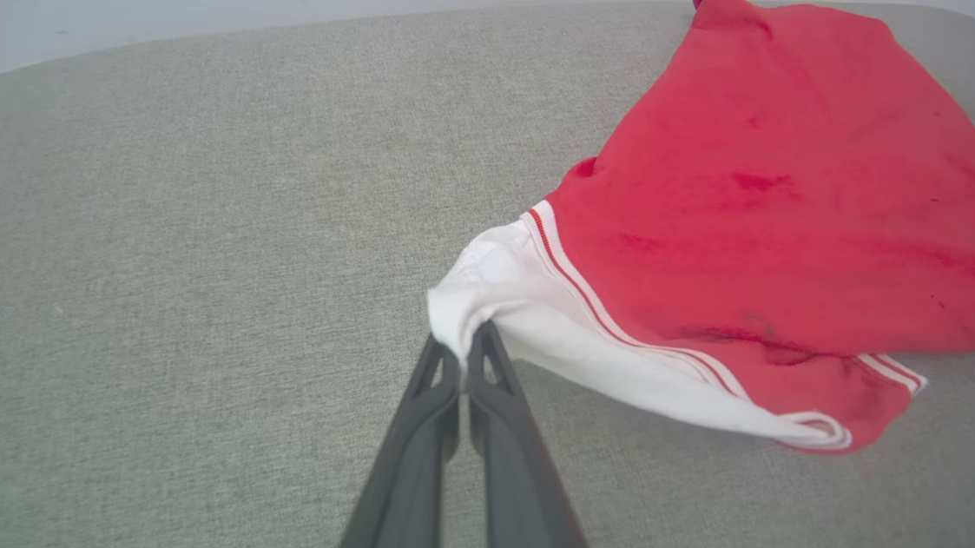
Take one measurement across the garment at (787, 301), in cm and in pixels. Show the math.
Real span ≈ 20.1 cm
Endpoints: (612, 135), (902, 411)
Span in the image = √((902 - 612)² + (411 - 135)²) = 400 px
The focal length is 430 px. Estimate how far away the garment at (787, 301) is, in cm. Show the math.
Depth = focal length · real span / span in the image = 430 · 20.1 / 400 = 21.6 cm
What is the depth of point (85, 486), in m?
0.164
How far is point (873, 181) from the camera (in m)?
0.245
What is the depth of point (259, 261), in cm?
21.2
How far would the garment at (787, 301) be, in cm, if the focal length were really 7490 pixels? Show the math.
Depth = focal length · real span / span in the image = 7490 · 20.1 / 400 = 376.4 cm
